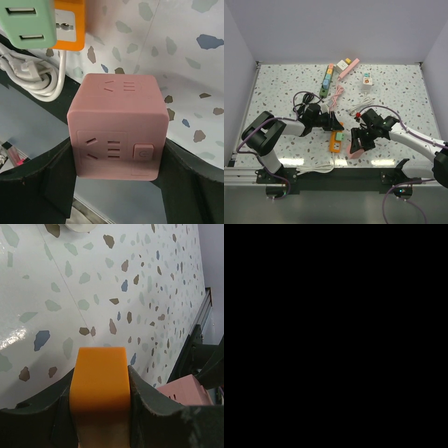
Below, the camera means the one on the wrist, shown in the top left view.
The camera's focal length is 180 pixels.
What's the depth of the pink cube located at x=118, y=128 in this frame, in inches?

4.3in.

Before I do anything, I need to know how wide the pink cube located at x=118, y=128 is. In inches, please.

2.3in.

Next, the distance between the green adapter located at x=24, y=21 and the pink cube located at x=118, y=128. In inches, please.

2.9in.

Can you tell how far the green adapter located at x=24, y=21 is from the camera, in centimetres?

9.0cm.

